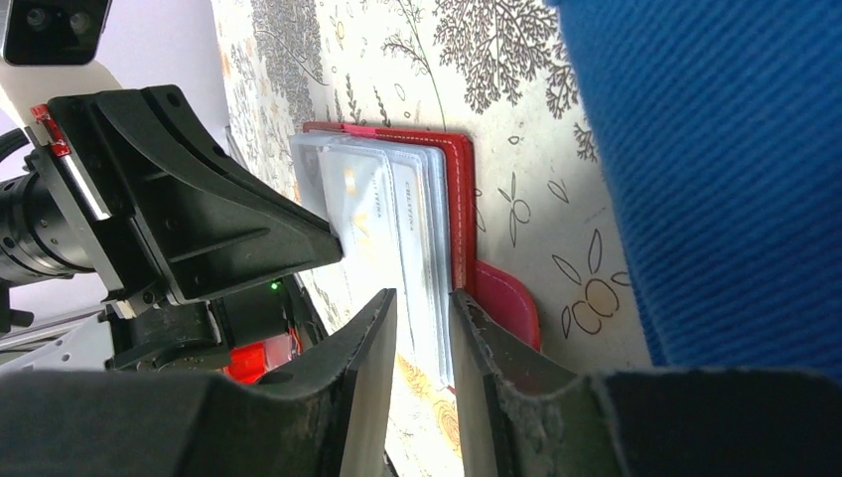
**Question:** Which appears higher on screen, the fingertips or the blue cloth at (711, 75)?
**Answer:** The blue cloth at (711, 75)

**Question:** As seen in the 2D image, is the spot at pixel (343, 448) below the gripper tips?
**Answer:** Yes

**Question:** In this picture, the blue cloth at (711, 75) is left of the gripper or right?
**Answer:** Right

